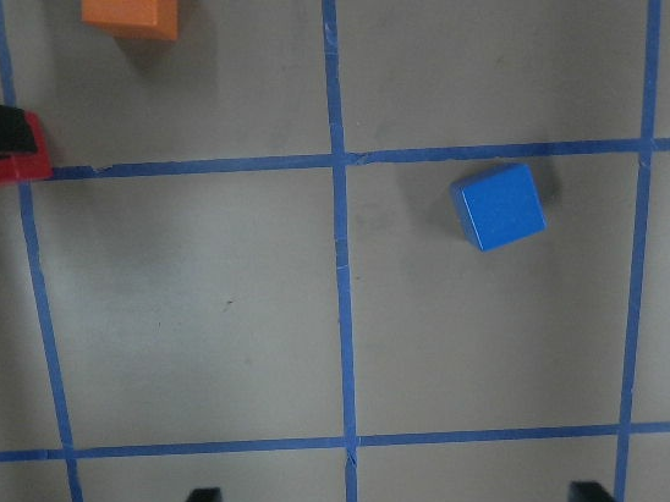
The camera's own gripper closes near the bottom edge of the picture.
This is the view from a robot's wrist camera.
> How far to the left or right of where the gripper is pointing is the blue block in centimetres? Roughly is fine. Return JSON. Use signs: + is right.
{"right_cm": 9}
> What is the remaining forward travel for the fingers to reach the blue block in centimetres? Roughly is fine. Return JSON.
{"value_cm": 25}
